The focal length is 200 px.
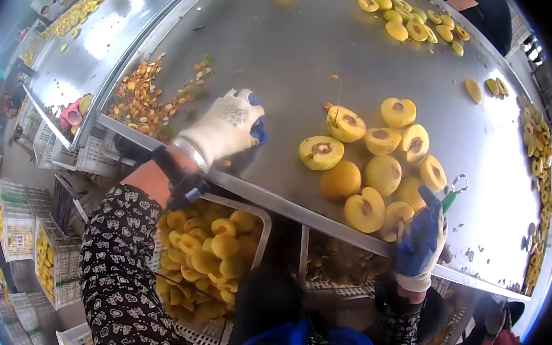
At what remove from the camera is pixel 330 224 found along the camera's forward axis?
0.938ft

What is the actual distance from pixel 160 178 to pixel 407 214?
368mm

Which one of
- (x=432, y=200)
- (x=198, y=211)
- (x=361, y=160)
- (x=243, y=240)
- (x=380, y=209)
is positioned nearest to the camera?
(x=432, y=200)

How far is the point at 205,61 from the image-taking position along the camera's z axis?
400 mm

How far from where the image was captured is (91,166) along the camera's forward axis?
0.60m

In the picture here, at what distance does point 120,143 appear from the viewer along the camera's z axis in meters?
0.51

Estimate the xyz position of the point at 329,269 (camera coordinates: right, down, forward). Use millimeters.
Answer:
(177, 307, 581)

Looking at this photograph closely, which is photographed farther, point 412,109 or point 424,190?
point 412,109

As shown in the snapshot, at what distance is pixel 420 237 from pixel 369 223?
3.49 inches

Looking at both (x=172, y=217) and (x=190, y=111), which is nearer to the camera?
(x=190, y=111)

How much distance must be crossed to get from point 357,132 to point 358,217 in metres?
0.14

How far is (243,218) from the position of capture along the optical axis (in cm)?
51.4

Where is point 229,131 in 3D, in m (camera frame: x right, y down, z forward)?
(-0.063, -0.055, 0.266)

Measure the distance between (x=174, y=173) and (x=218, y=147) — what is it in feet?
0.23

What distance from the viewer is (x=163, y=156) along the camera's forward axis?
0.721ft

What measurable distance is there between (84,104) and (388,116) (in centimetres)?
74.0

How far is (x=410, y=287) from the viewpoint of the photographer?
0.22 m

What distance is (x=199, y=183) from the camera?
0.900 ft

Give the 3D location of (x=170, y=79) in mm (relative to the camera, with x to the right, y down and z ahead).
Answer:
(-249, -228, 404)

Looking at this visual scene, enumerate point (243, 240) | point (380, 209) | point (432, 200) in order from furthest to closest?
1. point (243, 240)
2. point (380, 209)
3. point (432, 200)

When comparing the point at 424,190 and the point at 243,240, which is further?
the point at 243,240

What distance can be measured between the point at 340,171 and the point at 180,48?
492mm

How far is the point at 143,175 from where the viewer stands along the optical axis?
8.10 inches
